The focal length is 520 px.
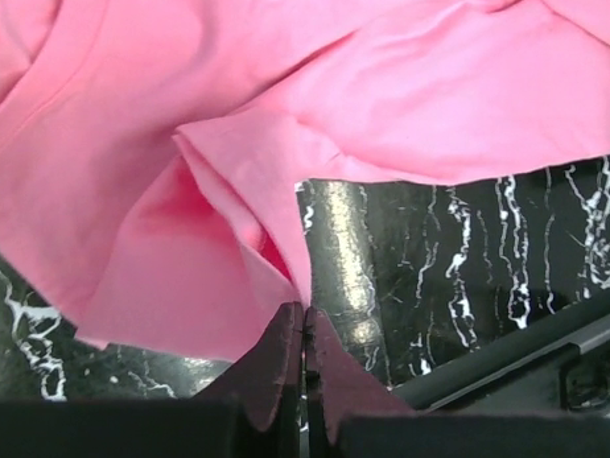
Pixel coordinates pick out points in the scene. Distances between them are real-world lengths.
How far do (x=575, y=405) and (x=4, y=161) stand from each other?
0.484 metres

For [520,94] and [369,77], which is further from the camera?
[520,94]

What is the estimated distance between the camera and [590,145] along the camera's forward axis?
428 millimetres

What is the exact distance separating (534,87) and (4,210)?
14.27 inches

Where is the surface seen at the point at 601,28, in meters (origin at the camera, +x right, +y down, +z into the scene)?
(0.238, -0.161, 0.413)

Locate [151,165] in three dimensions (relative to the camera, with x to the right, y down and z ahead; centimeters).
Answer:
(-7.9, -3.2, 26.6)

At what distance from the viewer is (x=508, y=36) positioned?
1.225ft

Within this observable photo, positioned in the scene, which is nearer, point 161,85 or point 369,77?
point 161,85

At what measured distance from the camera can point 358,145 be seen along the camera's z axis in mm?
320

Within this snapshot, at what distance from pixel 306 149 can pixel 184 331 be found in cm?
12.1

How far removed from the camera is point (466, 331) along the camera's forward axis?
40.3cm

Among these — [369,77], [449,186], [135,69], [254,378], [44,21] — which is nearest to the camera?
[254,378]

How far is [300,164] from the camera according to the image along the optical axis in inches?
11.50

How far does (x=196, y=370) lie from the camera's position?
0.307m

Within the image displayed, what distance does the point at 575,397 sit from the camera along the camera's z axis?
1.500 feet

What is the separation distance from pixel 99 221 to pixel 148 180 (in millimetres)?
32

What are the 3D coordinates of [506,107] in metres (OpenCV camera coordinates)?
(0.148, -0.089, 0.379)

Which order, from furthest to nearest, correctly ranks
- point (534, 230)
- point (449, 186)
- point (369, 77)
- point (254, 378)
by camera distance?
1. point (534, 230)
2. point (449, 186)
3. point (369, 77)
4. point (254, 378)

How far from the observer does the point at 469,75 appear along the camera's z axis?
14.15 inches

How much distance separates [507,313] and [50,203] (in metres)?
0.348

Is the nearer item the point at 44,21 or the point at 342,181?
the point at 44,21

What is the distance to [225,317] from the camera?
0.234 m

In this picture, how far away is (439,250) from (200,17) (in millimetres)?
228
